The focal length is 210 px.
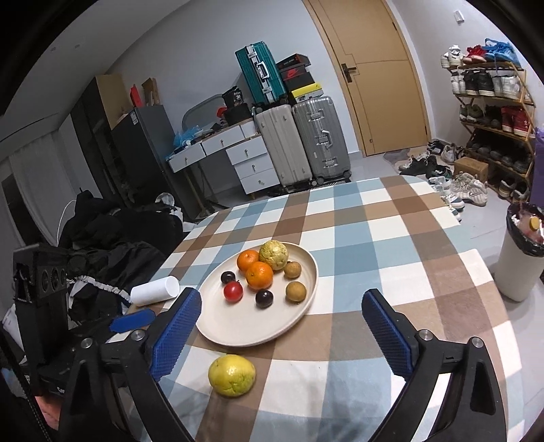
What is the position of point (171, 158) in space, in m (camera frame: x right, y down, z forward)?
(-1.145, -0.800, 1.864)

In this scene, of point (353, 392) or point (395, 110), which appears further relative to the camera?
point (395, 110)

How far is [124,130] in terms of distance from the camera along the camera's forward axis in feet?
5.350

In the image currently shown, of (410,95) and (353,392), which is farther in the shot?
(410,95)

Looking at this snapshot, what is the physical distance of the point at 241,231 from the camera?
0.530 metres

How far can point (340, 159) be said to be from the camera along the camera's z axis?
5.719 feet

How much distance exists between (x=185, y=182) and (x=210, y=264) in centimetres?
213.2

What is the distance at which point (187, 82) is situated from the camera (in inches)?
70.47

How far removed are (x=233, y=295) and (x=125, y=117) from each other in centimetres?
247.2

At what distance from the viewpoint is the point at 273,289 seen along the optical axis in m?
0.315

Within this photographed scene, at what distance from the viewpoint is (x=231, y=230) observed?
0.561m

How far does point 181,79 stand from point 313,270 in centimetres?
271.0

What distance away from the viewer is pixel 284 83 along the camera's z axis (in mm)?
1549

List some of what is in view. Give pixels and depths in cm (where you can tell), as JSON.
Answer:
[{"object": "lined bin", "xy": [520, 251]}, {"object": "wooden door", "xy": [377, 78], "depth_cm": 162.2}, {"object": "yellow-green fruit", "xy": [232, 375], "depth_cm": 16.7}, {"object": "tabletop", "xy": [390, 238], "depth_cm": 31.9}, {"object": "laden shoe rack", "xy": [492, 112]}]

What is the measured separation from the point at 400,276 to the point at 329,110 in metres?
1.695

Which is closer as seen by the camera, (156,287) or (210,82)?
(156,287)

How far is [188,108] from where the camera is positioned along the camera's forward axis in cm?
198.3

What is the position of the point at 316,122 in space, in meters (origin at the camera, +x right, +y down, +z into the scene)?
(0.297, -0.956, 1.576)
